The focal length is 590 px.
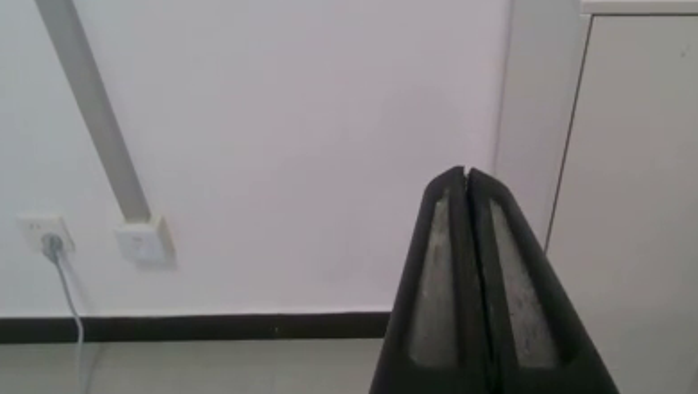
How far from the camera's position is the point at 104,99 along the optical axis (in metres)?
0.759

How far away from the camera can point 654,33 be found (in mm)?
419

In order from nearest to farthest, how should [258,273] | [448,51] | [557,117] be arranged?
[557,117]
[448,51]
[258,273]

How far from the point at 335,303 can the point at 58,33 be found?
53.0 cm

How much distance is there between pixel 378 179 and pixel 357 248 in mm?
127

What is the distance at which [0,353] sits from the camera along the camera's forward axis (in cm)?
102.1

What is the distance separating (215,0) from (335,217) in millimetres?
325

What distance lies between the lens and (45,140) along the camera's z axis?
0.799 m

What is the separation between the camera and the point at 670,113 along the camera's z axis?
18.13 inches

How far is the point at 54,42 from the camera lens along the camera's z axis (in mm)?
714

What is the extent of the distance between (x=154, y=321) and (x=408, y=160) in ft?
1.646

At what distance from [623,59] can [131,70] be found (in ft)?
1.849

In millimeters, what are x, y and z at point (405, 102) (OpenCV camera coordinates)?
(74, -119, 740)

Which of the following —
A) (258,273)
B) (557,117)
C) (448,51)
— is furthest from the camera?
(258,273)

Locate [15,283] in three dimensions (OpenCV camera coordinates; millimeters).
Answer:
(-503, 133, 950)

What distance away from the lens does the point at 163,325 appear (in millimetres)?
982

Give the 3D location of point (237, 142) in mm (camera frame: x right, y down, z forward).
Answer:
(-141, -71, 786)

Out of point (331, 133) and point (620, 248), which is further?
point (331, 133)

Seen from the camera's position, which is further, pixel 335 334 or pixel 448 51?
pixel 335 334

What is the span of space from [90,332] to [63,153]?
1.114ft

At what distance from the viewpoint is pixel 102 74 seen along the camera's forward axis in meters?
0.745

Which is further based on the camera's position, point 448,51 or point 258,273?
point 258,273

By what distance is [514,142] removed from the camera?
64.8 centimetres
